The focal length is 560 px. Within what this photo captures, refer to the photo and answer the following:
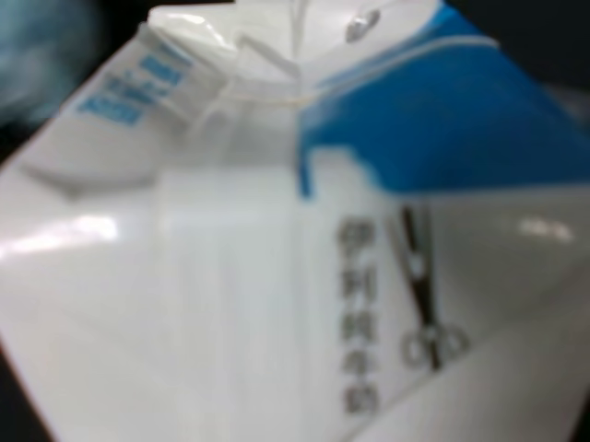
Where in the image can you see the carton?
(295,240)

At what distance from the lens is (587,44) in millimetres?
375

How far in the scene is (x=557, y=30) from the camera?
379mm
